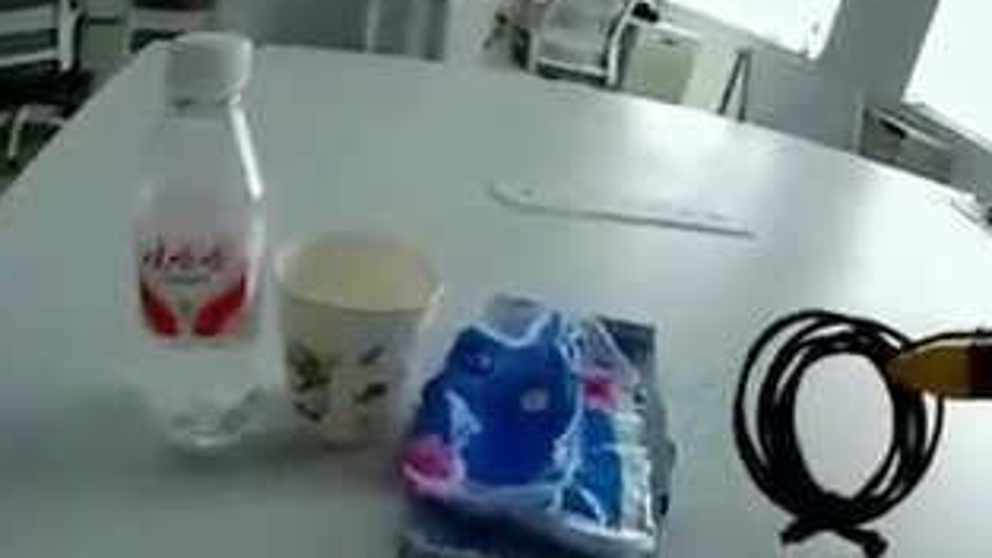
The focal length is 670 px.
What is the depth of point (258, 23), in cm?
95.5
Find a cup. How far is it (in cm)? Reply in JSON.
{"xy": [350, 312], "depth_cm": 25.0}
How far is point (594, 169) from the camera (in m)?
0.739
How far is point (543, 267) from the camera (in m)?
0.501
